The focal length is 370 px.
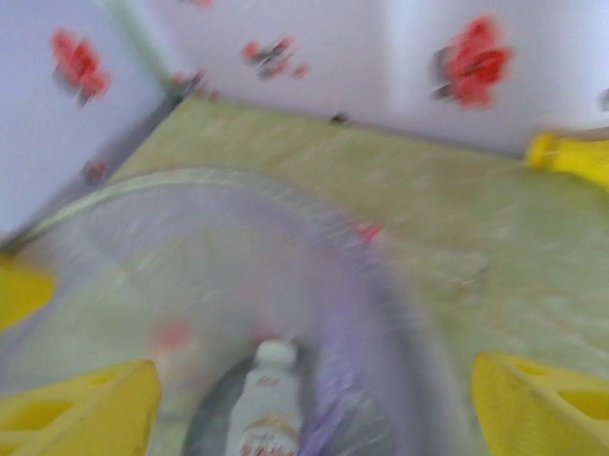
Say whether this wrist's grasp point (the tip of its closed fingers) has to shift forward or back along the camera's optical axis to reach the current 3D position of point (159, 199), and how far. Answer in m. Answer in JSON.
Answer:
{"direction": "forward", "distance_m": 0.126}

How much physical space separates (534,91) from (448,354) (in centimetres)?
31.4

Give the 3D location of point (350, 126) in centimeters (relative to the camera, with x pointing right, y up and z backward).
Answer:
(7.0, 16.5, -59.9)

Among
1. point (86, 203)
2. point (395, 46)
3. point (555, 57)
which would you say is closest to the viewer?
point (86, 203)

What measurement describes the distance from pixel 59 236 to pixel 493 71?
0.462 metres

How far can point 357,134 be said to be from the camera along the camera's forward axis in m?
0.585

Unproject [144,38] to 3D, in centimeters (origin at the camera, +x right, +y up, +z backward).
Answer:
(-31.2, 36.5, -70.3)

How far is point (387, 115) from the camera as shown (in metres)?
0.562

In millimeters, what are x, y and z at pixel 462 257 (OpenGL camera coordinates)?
(181, -34, -430)

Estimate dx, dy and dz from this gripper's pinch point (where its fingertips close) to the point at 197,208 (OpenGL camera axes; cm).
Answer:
(-6.7, 4.9, -12.9)

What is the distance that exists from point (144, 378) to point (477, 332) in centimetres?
37.2

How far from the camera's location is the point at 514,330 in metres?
0.374

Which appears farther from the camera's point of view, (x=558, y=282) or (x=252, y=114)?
(x=252, y=114)

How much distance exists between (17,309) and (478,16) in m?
0.472

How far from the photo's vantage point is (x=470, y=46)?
0.420 meters

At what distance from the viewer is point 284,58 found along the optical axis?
575mm

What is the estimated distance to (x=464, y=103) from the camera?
47.9 cm

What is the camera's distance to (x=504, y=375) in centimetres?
7.7

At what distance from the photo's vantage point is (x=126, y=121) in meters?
0.751

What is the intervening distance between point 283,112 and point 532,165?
0.403 metres

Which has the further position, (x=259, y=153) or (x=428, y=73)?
(x=259, y=153)

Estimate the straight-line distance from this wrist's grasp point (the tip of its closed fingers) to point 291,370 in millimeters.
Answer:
292

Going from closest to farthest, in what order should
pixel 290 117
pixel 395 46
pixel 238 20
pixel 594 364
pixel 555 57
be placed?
pixel 594 364, pixel 555 57, pixel 395 46, pixel 238 20, pixel 290 117

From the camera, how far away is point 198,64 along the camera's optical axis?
0.693 m

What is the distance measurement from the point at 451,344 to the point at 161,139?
0.615 meters

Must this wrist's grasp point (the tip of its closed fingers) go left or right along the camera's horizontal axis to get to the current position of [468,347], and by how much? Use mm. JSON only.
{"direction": "right", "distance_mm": 163}

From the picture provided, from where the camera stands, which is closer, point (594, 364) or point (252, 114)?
point (594, 364)
